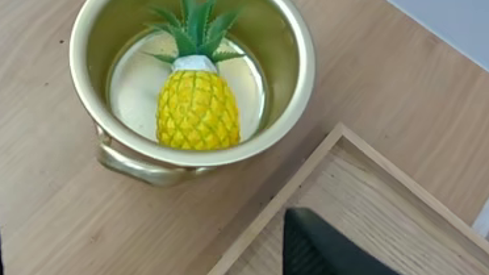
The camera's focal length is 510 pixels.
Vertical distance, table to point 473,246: 20 mm
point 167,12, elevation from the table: 35 mm
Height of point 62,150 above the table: 0 mm
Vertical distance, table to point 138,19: 29 mm
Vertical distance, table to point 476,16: 43 mm
